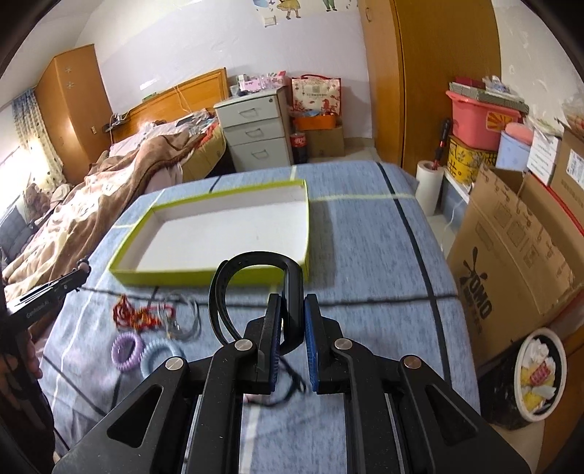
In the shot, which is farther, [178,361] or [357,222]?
[357,222]

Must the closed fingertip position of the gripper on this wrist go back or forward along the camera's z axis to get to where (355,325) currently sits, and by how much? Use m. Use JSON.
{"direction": "forward", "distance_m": 0.047}

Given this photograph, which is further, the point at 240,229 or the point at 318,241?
the point at 240,229

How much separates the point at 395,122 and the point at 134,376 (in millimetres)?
1178

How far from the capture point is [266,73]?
1.305 meters

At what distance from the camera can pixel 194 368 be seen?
0.065 m

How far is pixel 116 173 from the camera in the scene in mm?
1034

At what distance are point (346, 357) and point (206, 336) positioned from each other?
166mm

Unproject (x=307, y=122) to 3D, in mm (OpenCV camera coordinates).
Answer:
(116, -836, 1366)

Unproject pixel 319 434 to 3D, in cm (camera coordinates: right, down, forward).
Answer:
(2.1, 13.6, 11.8)

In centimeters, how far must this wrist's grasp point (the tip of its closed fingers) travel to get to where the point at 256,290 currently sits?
9.9

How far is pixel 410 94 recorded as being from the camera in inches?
26.43

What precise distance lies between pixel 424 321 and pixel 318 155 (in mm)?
1556

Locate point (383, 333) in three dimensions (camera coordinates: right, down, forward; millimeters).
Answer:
(77, 73, 165)

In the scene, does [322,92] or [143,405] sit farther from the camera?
[322,92]

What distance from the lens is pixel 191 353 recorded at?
0.587ft

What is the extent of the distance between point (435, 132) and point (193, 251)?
3.397ft

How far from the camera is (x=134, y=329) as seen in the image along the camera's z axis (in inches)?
8.01

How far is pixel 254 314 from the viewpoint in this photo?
7.95 inches

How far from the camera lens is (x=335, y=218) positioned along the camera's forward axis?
276 mm

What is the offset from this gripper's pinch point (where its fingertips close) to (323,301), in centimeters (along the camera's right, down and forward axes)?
(2.9, 1.5, 7.0)

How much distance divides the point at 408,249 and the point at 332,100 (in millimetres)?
1457

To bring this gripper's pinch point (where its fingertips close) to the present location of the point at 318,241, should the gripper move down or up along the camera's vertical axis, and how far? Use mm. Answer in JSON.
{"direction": "up", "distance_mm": 41}

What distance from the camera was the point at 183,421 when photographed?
0.149 ft

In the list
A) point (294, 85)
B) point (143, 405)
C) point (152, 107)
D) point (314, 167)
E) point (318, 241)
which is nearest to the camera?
point (143, 405)

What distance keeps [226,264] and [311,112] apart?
154.8 cm

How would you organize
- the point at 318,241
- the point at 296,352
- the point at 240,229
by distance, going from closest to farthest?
the point at 296,352 → the point at 318,241 → the point at 240,229
